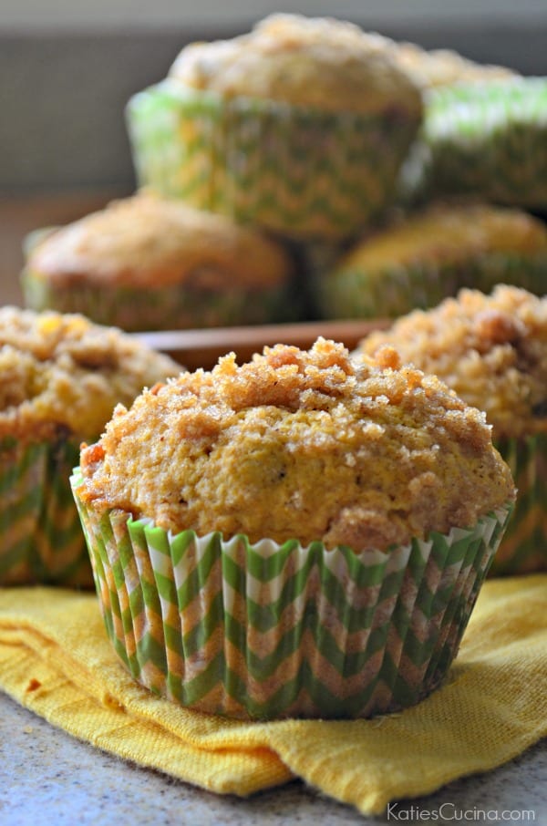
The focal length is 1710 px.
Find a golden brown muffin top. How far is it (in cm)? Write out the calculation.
Location: (301, 451)
Endpoints: (82, 451), (498, 455)
Apparent span = sqrt((498 - 82)^2 + (455 - 451)^2) = 416 px
Actual span ≈ 6.9 cm
Distance from the camera = focal length * actual span / apparent span = 1710 * 6.9 / 416 = 28.4 cm
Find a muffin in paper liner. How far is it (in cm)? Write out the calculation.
Location: (283, 614)
Endpoints: (100, 604), (465, 625)
Apparent span = sqrt((465 - 100)^2 + (625 - 604)^2) = 366 px
Actual span ≈ 5.9 cm
Distance from the camera = focal length * actual span / apparent span = 1710 * 5.9 / 366 = 27.6 cm
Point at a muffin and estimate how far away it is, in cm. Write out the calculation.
Location: (291, 531)
Endpoints: (94, 561), (510, 502)
Apparent span = sqrt((510 - 94)^2 + (561 - 502)^2) = 420 px
Actual span ≈ 6.9 cm
Distance from the camera = focal length * actual span / apparent span = 1710 * 6.9 / 420 = 28.1 cm
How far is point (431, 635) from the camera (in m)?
0.284
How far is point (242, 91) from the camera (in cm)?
46.7
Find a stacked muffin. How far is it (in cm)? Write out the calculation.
Location: (159, 268)
Endpoints: (27, 263), (288, 275)
Apparent span = sqrt((288 - 27)^2 + (275 - 263)^2) = 261 px
Actual span ≈ 7.3 cm
Distance from the camera = focal length * actual span / apparent span = 1710 * 7.3 / 261 = 47.8 cm
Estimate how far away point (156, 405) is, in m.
0.294
